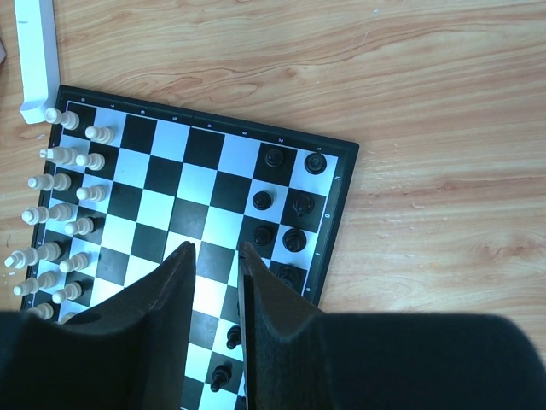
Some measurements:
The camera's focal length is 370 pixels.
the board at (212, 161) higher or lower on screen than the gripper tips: higher
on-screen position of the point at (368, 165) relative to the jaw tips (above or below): above
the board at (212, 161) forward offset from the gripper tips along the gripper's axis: 0.152 meters
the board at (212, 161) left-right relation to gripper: left
